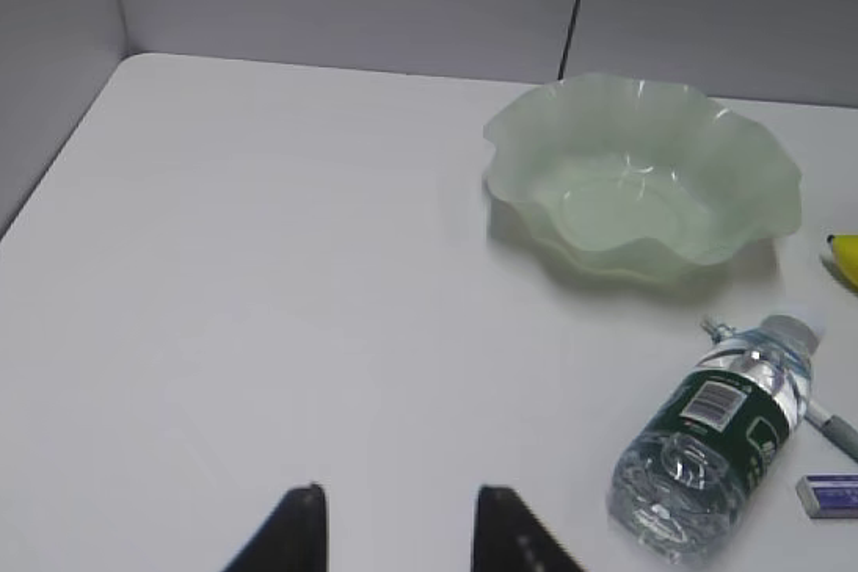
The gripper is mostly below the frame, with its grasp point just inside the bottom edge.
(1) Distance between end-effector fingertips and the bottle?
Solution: 283 mm
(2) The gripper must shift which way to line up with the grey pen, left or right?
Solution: right
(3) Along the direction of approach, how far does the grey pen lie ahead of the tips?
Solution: 288 mm
